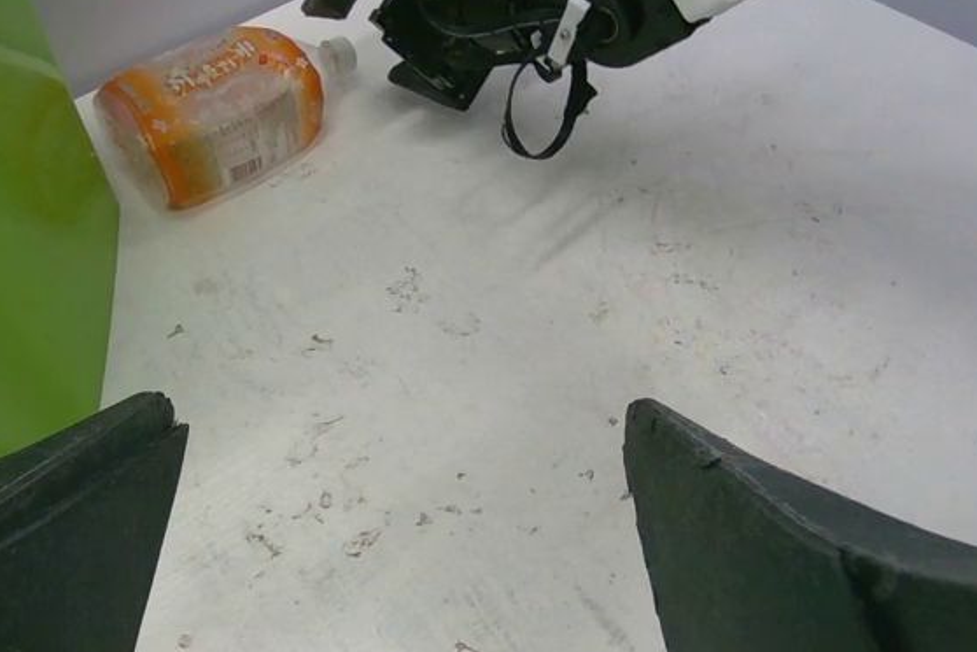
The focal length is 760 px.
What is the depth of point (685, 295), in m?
0.489
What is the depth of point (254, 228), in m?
0.544
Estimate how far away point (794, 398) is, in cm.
44.0
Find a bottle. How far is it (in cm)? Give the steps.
Location: (212, 113)
Edges: (209, 40), (264, 174)
Span in the image = sqrt((264 - 209)^2 + (174 - 40)^2) = 145 px
Physical span ≈ 11.0 cm
Distance = focal length * physical span / span in the image = 760 * 11.0 / 145 = 57.7 cm
